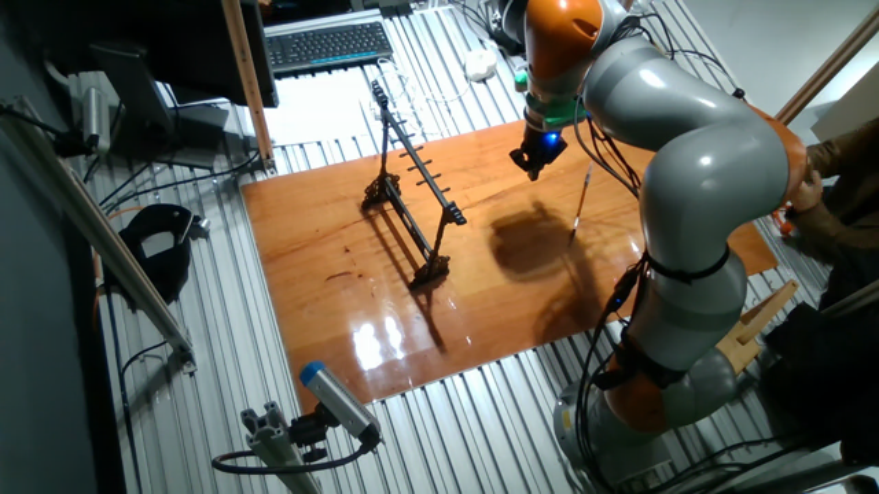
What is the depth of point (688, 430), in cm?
97.2
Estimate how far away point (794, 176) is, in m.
0.767
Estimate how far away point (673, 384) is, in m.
0.925
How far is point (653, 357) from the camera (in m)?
0.921
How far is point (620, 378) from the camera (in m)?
0.963
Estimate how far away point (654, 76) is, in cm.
86.2
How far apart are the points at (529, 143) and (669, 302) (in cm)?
48.1
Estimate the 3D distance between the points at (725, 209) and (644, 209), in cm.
9.7
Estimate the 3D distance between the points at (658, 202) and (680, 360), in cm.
26.8
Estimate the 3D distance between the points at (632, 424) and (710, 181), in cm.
42.4
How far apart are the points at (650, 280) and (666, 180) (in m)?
0.205
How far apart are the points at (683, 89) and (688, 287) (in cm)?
26.9
